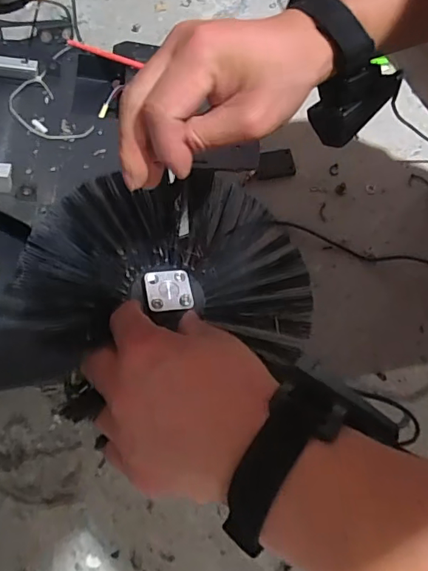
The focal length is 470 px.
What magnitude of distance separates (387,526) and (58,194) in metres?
0.419

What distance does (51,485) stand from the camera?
0.627 meters

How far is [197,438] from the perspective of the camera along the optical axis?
28.1 cm

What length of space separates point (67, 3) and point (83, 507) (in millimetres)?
827

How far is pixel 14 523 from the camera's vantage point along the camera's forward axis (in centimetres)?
63.8

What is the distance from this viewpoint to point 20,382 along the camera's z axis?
1.475ft

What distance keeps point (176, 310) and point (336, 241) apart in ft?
1.207

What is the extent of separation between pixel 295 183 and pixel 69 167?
34.2 cm

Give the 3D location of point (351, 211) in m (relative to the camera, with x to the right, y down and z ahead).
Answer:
(0.204, -0.124, 0.690)

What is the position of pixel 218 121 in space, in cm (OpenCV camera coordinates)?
(0.3, -10.1, 26.1)

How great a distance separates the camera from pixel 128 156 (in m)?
0.271

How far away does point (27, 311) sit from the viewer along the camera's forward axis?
0.478m

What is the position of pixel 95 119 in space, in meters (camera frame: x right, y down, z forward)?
(-0.153, -0.222, 0.574)

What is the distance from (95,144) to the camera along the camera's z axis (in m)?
0.553

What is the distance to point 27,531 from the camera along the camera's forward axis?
0.633 meters

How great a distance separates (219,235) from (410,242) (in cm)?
37.1

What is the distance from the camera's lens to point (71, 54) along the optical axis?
0.643 m

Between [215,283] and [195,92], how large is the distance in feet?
0.660
